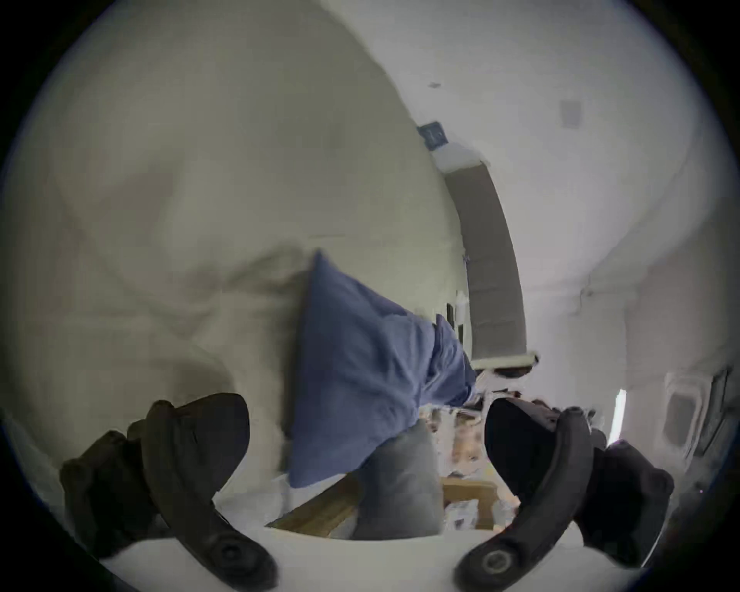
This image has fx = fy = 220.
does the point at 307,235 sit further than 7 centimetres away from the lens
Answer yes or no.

Yes.

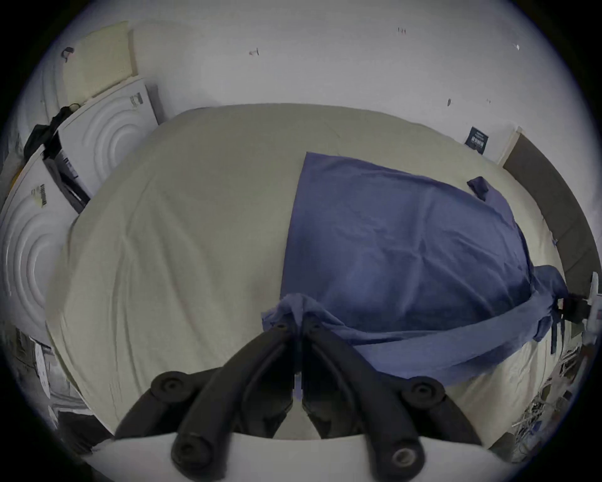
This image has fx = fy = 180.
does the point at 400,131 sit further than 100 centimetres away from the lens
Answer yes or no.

No.

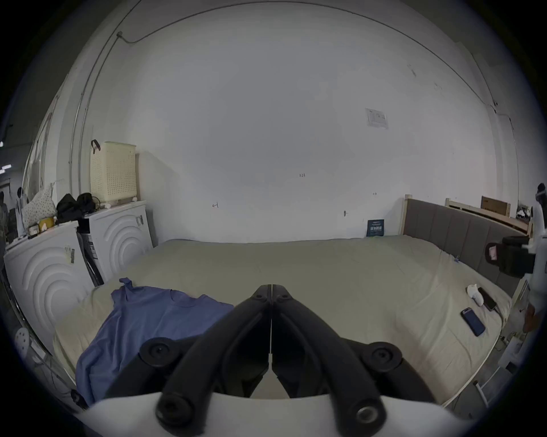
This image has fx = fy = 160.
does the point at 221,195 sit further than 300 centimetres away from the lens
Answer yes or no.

No.

